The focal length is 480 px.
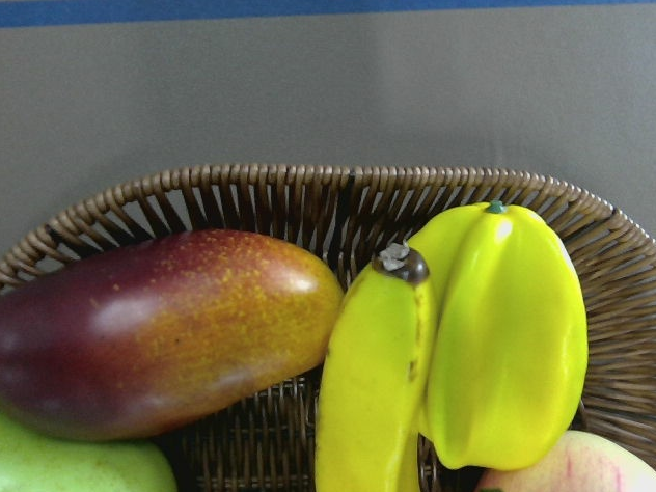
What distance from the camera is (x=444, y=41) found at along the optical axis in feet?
0.716

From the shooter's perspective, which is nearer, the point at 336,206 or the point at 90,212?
the point at 90,212

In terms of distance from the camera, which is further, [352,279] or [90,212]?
[352,279]

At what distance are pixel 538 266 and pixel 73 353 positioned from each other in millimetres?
141

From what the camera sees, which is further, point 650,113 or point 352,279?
point 650,113

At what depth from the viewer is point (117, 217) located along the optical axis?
0.555 feet

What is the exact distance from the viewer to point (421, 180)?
0.174 m

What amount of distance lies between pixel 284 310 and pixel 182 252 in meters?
0.038

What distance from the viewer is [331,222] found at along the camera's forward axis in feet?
0.636

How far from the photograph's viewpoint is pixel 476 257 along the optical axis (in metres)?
0.151

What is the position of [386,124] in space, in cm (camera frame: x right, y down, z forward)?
(2.7, -5.5, 21.7)

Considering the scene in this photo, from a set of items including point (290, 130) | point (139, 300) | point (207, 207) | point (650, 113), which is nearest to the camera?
point (139, 300)

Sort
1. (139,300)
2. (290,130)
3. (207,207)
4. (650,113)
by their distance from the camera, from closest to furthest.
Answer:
1. (139,300)
2. (207,207)
3. (290,130)
4. (650,113)

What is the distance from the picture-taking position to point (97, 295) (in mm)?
140

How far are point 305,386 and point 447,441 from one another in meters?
0.076

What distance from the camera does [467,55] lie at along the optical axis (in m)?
0.221

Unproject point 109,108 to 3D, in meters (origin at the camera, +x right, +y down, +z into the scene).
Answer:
(-0.090, -0.057, 0.198)

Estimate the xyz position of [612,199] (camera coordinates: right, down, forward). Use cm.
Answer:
(14.3, -2.3, 23.9)

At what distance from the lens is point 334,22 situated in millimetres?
209

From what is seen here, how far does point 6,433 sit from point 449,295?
14.3 cm

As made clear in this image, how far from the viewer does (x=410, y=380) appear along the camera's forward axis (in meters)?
0.147

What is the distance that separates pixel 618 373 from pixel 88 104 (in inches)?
10.32

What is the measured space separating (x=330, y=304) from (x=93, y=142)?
12.1 cm
